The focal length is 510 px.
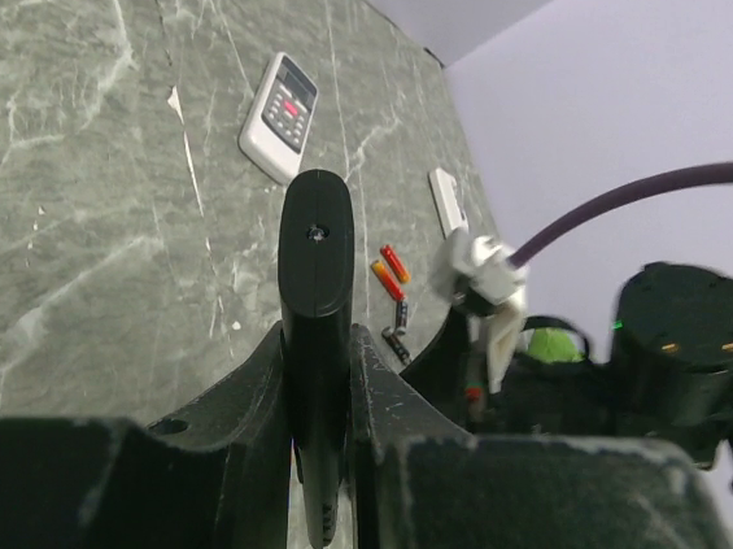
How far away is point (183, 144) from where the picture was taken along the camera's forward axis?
339 millimetres

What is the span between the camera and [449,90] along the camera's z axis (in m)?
0.89

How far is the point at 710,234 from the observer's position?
70.9 centimetres

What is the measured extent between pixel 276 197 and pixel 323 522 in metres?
0.28

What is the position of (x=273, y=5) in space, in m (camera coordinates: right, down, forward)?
(-0.093, -0.268, 0.500)

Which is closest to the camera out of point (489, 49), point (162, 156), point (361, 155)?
point (162, 156)

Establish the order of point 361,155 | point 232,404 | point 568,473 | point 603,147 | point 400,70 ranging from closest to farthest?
point 568,473 < point 232,404 < point 361,155 < point 400,70 < point 603,147

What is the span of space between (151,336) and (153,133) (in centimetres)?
13.6

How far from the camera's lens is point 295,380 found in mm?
103

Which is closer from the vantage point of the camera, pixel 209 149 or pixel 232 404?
pixel 232 404

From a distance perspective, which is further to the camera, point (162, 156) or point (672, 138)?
point (672, 138)

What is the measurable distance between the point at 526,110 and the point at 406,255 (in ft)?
1.50

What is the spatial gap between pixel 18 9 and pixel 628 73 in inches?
30.94

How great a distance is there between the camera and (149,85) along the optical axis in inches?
13.08

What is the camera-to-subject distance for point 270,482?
0.08 metres

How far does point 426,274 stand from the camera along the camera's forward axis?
0.57 meters

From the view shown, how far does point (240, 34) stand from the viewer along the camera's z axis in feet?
1.44

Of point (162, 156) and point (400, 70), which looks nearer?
point (162, 156)

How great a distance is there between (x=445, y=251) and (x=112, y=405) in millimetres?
184

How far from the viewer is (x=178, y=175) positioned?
32.6 centimetres

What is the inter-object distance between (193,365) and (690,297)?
0.25 metres

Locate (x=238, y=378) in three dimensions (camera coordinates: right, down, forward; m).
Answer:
(-0.025, 0.020, 0.099)

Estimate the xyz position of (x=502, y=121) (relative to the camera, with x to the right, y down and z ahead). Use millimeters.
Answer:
(233, -263, 878)
